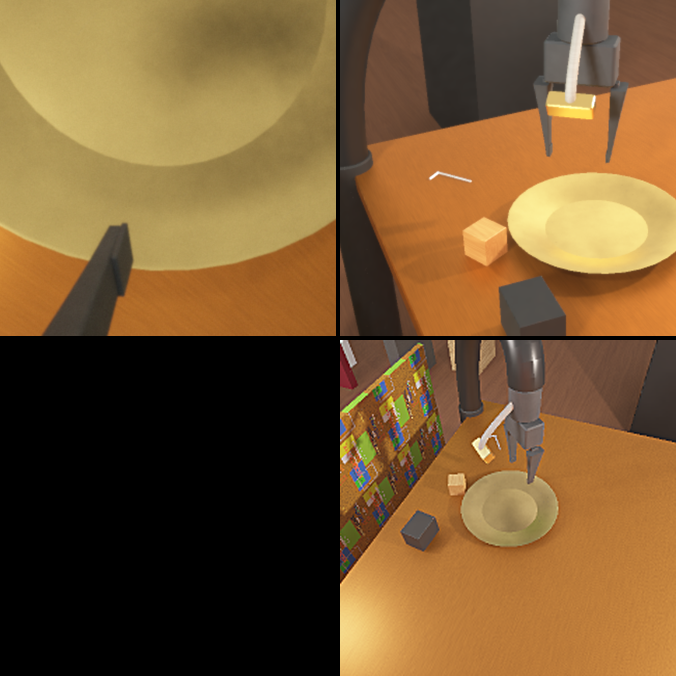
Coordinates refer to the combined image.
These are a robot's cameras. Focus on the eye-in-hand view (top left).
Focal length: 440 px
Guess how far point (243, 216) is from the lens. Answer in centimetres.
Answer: I'd say 23.5 cm.
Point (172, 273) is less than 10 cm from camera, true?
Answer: no
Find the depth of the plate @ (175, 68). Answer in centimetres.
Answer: It's roughly 21.0 cm from the lens.
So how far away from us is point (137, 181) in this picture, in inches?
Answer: Its depth is about 9.4 in.
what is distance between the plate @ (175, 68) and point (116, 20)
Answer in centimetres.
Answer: Around 3.4 cm.
